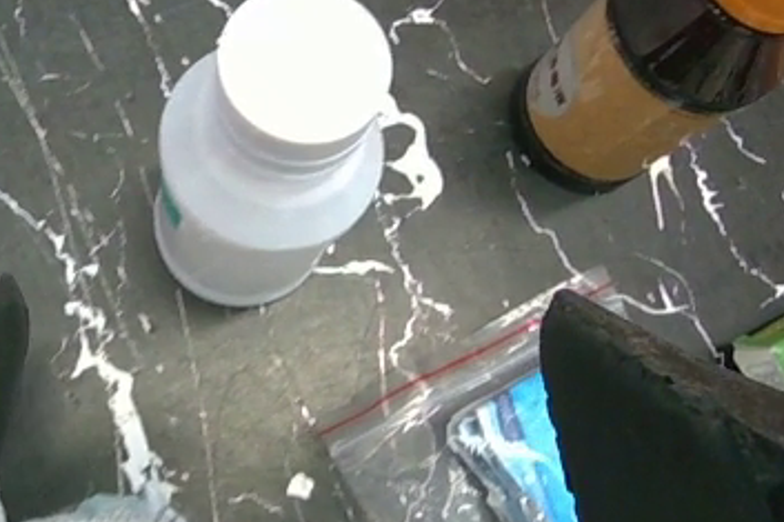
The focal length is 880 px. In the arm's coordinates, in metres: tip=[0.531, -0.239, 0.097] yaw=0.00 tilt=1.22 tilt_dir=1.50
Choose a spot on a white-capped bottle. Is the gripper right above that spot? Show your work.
White-capped bottle: at (272, 141)
Going straight down, the gripper lands at: (225, 377)
Offset right in the picture ~ -0.004 m
Offset up in the picture ~ 0.025 m
Picture right, in the arm's axes = (cos(yaw), sin(yaw)) = (cos(0.00), sin(0.00)) = (1.000, 0.000)
Picture up, in the arm's axes = (-sin(yaw), cos(yaw)) = (0.000, 1.000)
Move = offset right * picture right + offset up * picture up = -0.004 * (1.000, 0.000) + 0.025 * (0.000, 1.000) = (-0.004, 0.025) m
New position = tip + move = (0.531, -0.239) + (-0.004, 0.025) = (0.527, -0.214) m
Length of the move = sqrt((-0.004)**2 + 0.025**2) = 0.025 m
Lined up (within 0.02 m)? 0.025 >= 0.02, so no
